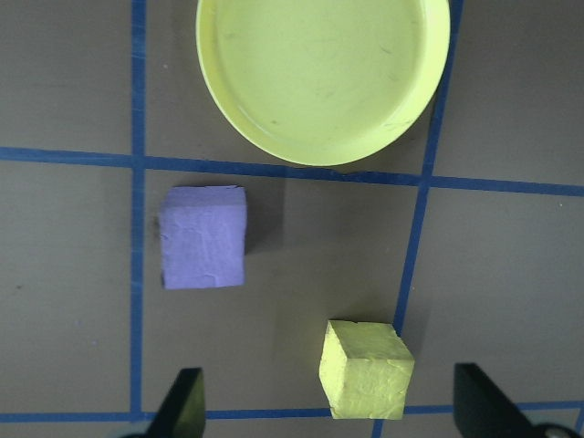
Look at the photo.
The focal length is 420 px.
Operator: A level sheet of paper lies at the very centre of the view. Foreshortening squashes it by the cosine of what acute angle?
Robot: 18 deg
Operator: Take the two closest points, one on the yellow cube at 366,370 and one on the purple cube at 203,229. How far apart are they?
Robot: 0.105 meters
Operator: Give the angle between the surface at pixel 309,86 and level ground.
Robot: 1 deg
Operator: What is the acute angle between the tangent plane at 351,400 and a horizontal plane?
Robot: 3 deg
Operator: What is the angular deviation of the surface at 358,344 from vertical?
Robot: 1 deg
